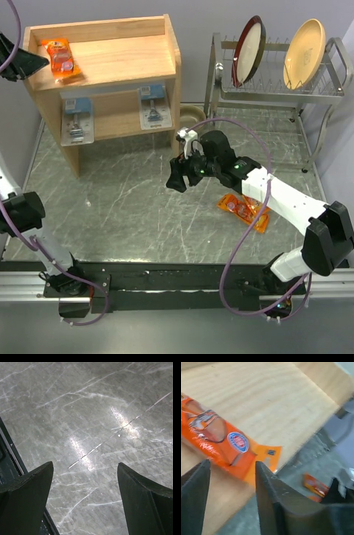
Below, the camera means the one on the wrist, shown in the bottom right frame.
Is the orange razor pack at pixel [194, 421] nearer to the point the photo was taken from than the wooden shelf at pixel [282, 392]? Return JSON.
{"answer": true}
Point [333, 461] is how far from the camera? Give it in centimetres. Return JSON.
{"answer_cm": 104}
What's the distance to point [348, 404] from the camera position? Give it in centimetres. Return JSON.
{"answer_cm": 60}
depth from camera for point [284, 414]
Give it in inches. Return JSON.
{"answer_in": 13}
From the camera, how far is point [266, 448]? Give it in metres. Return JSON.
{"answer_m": 0.24}
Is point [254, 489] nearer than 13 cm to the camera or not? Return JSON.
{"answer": false}
